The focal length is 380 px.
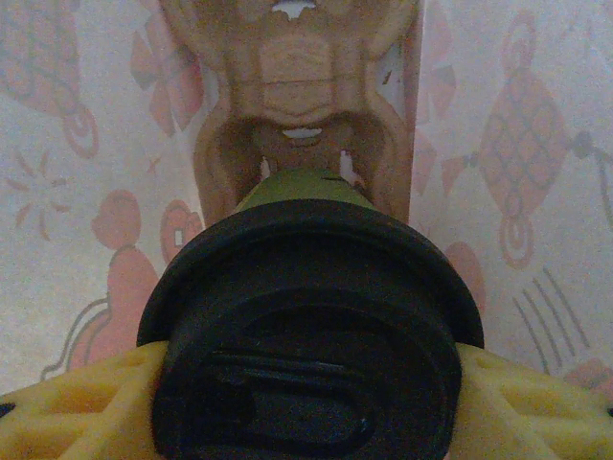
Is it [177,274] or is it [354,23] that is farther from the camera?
[354,23]

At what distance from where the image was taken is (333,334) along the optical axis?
0.073 metres

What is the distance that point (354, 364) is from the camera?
7.5cm

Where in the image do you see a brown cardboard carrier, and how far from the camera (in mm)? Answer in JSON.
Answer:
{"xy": [302, 96], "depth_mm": 174}

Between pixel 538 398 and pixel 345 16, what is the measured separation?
15.4 cm

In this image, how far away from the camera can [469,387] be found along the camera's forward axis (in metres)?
0.077

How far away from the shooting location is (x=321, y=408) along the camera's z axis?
0.253ft

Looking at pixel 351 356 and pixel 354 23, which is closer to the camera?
pixel 351 356

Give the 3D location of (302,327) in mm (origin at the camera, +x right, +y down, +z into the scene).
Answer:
(0, 19, 72)

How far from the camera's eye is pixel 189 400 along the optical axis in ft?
0.244

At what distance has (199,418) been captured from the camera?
0.252 ft

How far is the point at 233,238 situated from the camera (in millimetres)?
79

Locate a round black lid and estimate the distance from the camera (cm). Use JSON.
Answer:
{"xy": [306, 335], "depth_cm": 7.3}

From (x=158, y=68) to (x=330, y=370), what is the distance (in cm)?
14.0

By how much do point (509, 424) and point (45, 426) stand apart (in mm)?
75

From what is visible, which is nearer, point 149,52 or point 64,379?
point 64,379

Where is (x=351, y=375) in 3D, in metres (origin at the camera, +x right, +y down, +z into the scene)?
(0.009, 0.029, 0.075)

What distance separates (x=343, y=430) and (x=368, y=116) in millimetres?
139

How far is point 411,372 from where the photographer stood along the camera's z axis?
0.075 metres
